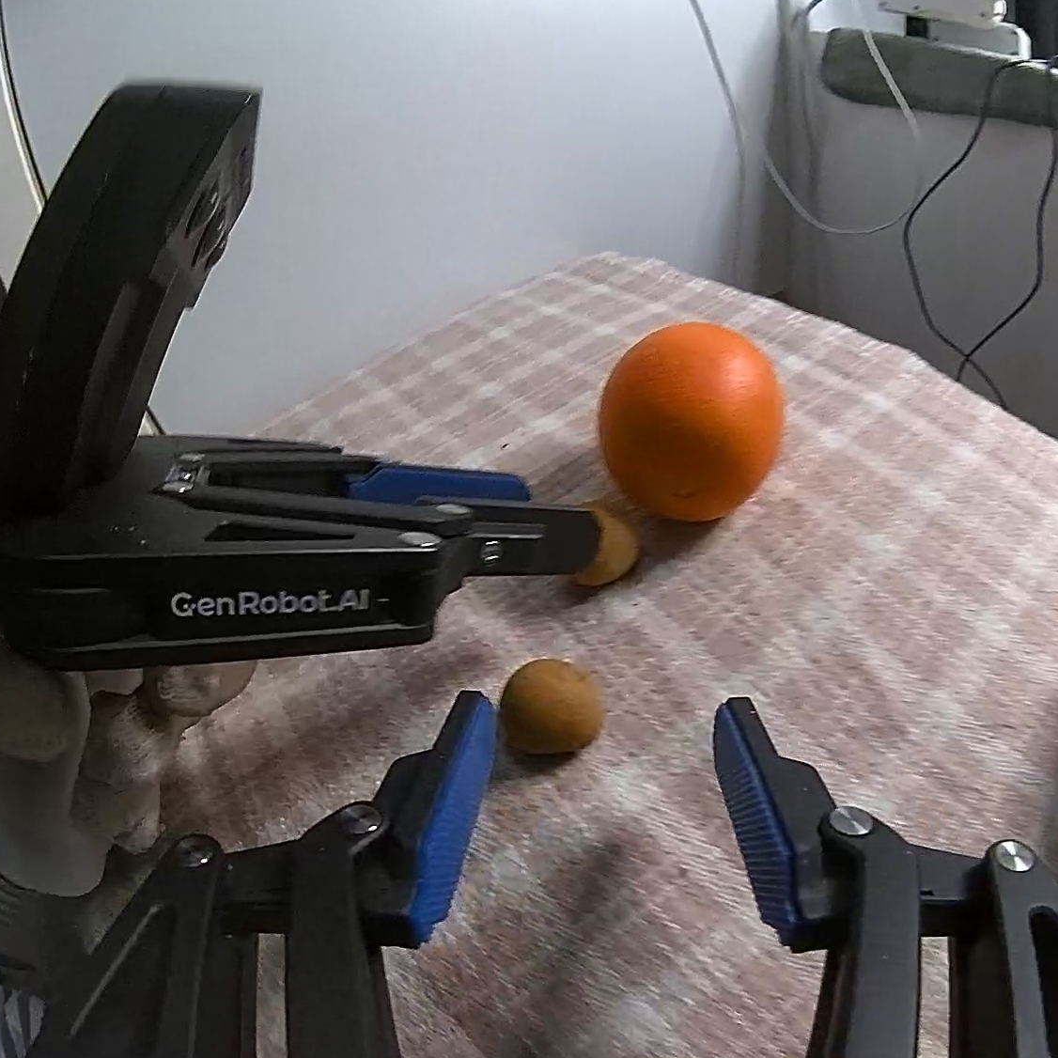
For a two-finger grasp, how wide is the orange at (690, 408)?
0.060m
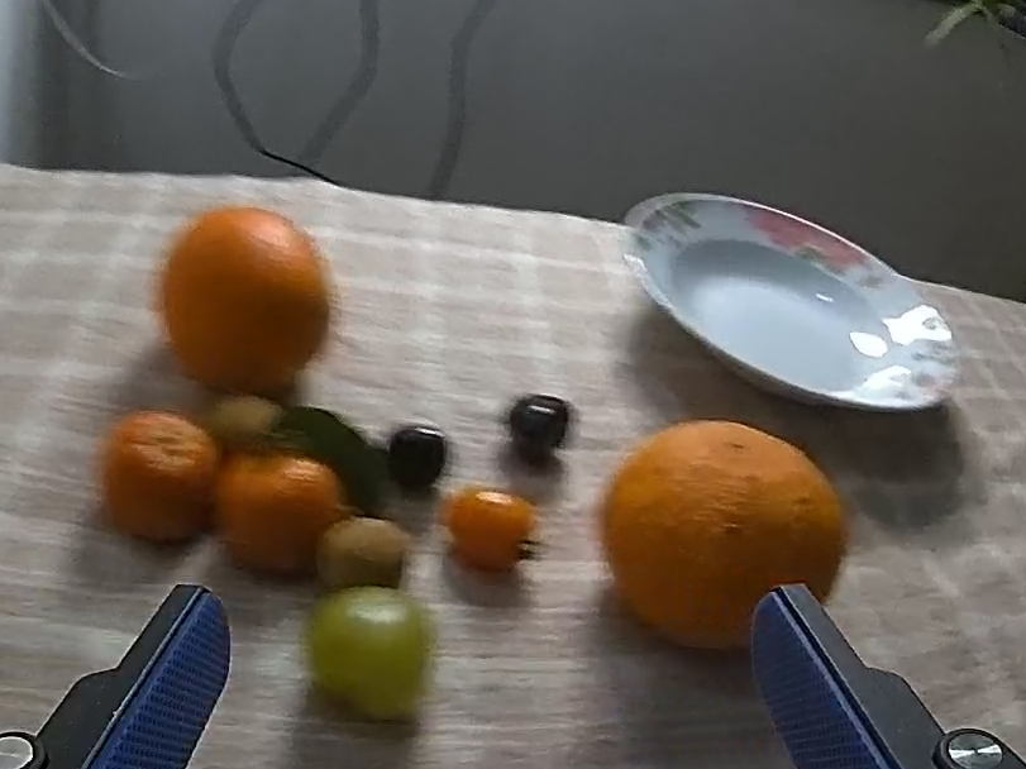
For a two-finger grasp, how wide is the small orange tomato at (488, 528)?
0.026m
